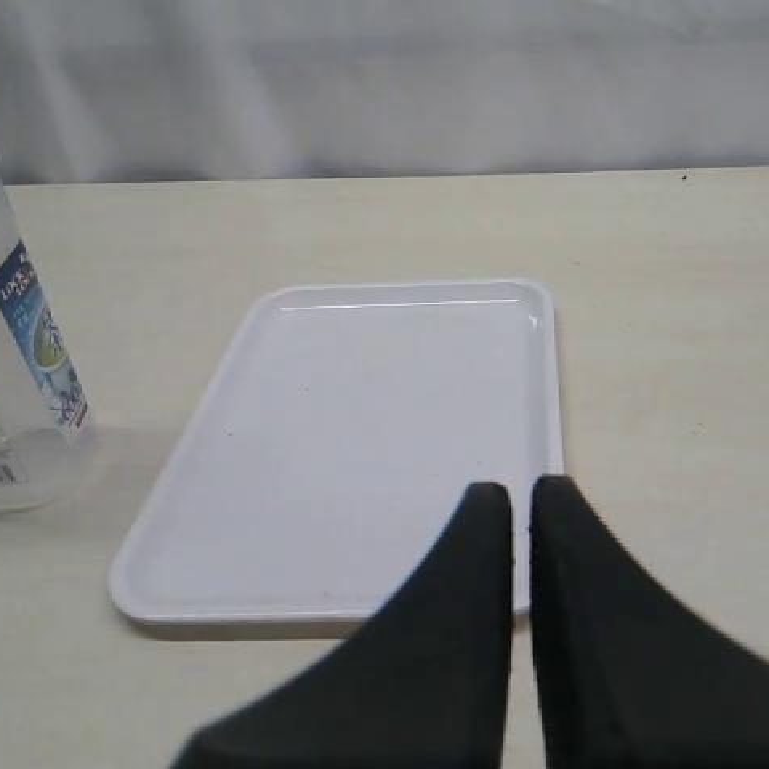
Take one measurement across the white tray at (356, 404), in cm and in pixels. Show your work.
Physical size ≈ 19.5 cm
Edge pixels: (171, 458), (562, 446)
Size in the image = √((562 - 171)² + (458 - 446)²) = 391 px
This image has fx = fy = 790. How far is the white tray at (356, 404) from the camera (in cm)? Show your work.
Distance = focal length × physical size / size in the image = 790 × 19.5 / 391 = 39.4 cm
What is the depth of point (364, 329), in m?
0.50
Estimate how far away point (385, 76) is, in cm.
65.1
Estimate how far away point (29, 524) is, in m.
0.37
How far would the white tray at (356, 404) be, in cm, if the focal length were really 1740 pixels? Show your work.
Distance = focal length × physical size / size in the image = 1740 × 19.5 / 391 = 86.8 cm
